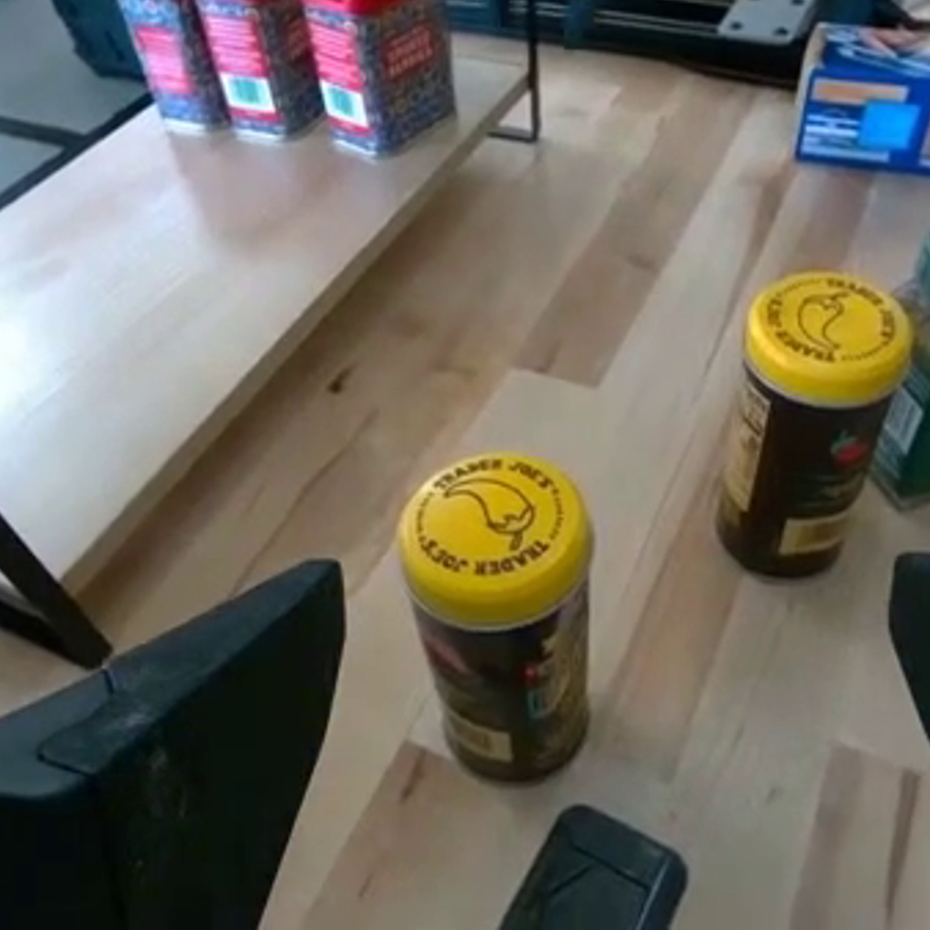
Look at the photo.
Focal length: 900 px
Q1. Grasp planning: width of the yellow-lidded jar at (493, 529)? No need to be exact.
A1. 4 cm

